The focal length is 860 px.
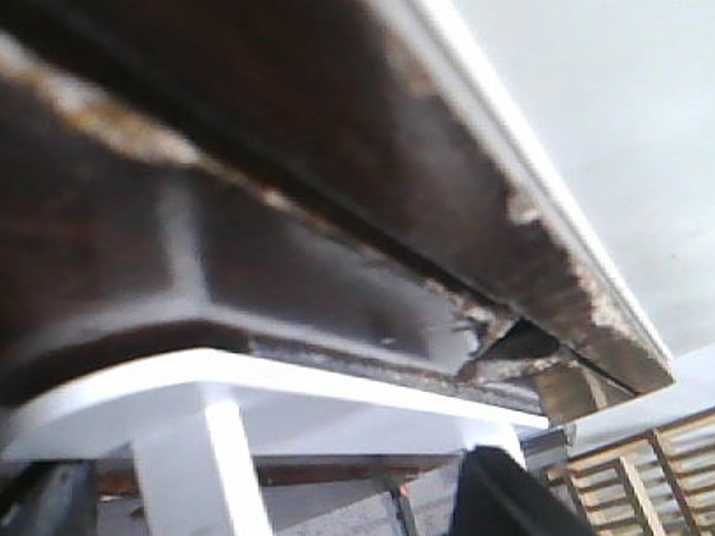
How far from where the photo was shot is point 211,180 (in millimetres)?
64

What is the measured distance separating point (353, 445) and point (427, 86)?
108mm

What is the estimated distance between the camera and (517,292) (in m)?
0.122

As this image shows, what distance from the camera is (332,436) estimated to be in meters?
0.147

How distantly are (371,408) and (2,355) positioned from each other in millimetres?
65

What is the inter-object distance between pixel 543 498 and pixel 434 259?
0.096ft

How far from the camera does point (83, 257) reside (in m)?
0.069

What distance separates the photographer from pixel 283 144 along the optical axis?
0.207ft

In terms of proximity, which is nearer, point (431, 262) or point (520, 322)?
point (431, 262)

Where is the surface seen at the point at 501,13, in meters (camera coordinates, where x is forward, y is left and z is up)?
(0.067, -0.011, 0.019)

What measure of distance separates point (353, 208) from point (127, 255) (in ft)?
0.067

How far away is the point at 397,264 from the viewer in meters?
0.095

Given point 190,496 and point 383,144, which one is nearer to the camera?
point 383,144

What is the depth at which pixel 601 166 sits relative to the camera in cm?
10.4

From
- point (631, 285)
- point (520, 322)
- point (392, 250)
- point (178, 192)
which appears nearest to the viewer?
point (178, 192)

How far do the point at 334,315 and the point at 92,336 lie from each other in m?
0.031

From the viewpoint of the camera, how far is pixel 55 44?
0.045 metres

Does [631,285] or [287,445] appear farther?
[631,285]

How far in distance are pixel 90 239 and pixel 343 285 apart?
0.117 feet

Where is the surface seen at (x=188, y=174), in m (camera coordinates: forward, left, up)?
(0.062, 0.012, 0.007)

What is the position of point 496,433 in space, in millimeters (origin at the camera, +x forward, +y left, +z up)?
(201, -31, -37)

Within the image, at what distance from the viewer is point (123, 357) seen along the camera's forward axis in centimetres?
9.3

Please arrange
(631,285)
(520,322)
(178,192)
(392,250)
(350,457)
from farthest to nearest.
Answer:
(350,457) > (631,285) > (520,322) > (392,250) > (178,192)
